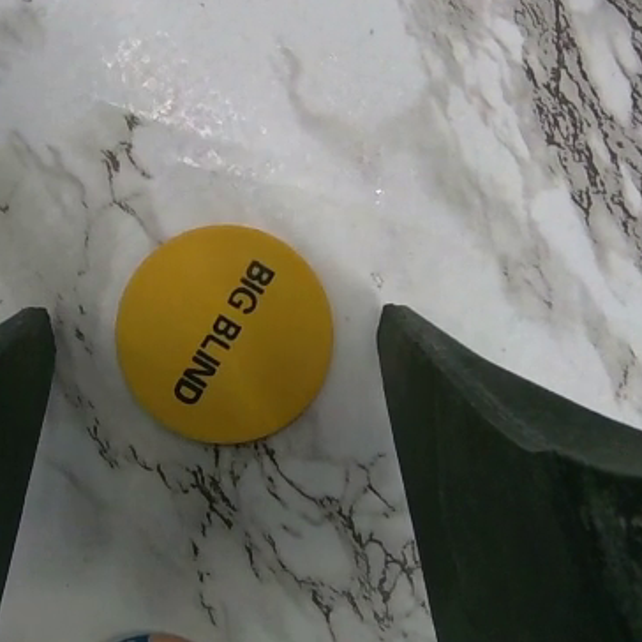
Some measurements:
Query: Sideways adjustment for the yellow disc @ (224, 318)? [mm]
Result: right by 2 millimeters
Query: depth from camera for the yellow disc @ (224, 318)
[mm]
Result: 153 millimeters
